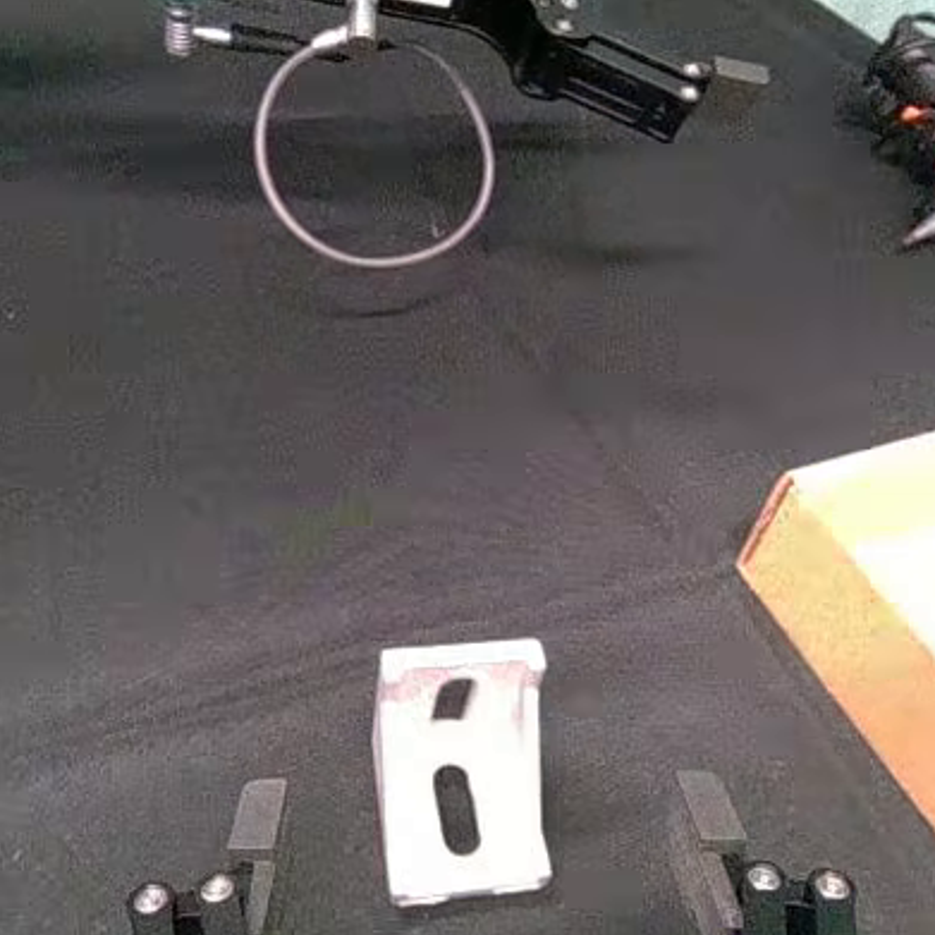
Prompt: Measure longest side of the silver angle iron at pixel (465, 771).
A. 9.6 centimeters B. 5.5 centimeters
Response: B

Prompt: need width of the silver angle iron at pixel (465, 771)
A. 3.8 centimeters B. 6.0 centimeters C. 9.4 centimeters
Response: A

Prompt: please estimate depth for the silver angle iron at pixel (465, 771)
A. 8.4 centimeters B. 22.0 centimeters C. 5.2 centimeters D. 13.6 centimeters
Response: B

